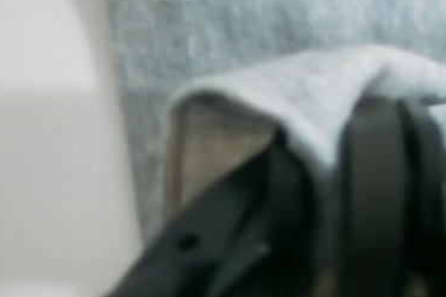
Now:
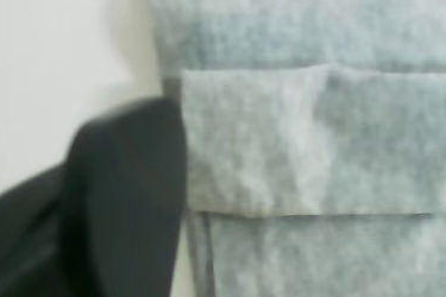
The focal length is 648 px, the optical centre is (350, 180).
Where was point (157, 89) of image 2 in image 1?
[101, 13]
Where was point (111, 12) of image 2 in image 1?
out of view
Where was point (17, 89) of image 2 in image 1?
out of view
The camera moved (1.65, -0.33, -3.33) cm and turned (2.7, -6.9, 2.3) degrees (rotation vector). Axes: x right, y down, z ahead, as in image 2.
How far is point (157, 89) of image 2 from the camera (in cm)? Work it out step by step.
Match in image 1: (101, 13)
Lens distortion: small
With the camera's turn undone = (101, 13) rotated by (-2.7, 6.9, -2.3) degrees = (184, 59)
Shift in y = 59 - 89 = -30 px
Pixels from centre = 59 - 180 = -121 px
Depth = (focal length · move down - pixels from centre · move ahead) / shift = (648 · (-0.33) - (-121) · (-3.33)) / (-30) = (-213.84 - 402.93) / (-30) = -616.77 / (-30) = 20.6 cm
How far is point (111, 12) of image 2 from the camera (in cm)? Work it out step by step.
Match in image 1: out of view, so can't triangulate
Depth by eye ≈ 19.9 cm
